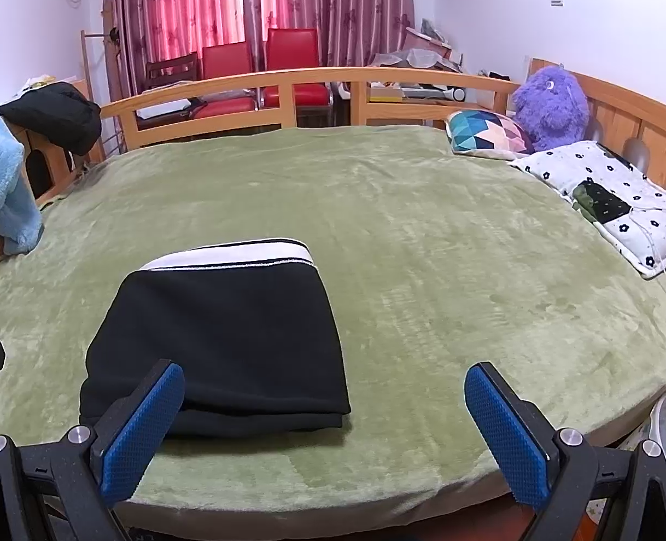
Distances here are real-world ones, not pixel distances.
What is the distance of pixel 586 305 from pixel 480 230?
0.921ft

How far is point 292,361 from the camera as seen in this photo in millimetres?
367

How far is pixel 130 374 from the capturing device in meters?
0.337

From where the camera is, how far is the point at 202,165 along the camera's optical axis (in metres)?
0.995

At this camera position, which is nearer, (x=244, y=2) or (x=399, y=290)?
(x=399, y=290)

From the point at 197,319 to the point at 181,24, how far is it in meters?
2.528

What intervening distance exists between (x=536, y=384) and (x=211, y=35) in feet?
8.830

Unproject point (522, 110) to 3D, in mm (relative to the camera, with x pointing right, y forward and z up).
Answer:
(789, 1134, 659)

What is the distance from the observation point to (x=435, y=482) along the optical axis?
0.990 feet

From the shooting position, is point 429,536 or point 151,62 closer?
point 429,536

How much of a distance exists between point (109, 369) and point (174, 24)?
2586 millimetres

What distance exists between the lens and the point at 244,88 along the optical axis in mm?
1095

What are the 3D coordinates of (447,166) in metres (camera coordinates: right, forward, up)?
(0.351, 0.968, 0.319)

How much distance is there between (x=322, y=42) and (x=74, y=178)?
6.438 feet

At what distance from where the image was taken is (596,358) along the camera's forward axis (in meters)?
0.389

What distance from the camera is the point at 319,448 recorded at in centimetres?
32.9

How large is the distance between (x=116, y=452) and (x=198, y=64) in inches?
103.69

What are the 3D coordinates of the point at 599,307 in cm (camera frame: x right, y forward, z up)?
(48.0, 47.1, -6.7)

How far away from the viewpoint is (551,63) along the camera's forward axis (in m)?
1.065

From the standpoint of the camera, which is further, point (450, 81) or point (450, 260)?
point (450, 81)

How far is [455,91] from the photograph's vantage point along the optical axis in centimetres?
199.3

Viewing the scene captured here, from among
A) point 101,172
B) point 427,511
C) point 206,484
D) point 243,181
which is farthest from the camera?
point 101,172

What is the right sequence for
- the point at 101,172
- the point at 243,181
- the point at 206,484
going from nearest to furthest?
1. the point at 206,484
2. the point at 243,181
3. the point at 101,172
